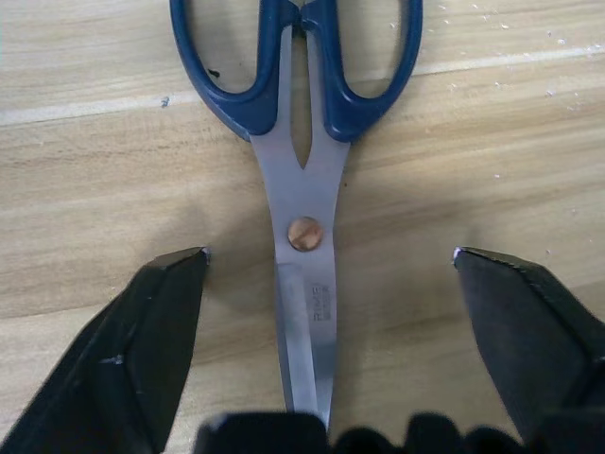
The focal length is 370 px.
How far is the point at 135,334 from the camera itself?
0.06 meters

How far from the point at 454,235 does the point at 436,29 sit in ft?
0.24

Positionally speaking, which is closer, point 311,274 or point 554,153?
point 311,274

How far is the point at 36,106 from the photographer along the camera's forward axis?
113 millimetres

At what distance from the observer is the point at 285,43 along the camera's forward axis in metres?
0.11

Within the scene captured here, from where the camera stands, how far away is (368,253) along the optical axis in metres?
0.11

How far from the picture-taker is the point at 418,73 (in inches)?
4.99

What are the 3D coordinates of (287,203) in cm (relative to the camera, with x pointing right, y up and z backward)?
(-0.4, 0.7, -10.6)

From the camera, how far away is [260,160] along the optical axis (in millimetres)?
108

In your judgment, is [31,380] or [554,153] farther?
[554,153]

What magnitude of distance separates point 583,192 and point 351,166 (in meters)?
0.08

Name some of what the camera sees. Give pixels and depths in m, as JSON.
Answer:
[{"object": "blue-handled scissors", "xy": [301, 142], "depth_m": 0.115}]

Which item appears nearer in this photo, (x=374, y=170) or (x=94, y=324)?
(x=94, y=324)

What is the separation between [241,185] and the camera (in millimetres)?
114

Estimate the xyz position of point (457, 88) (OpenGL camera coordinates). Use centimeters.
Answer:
(5.3, 4.8, -12.8)

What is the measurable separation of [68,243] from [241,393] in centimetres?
6.7

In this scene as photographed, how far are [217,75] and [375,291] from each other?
8.4 cm

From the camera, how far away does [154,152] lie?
114 millimetres
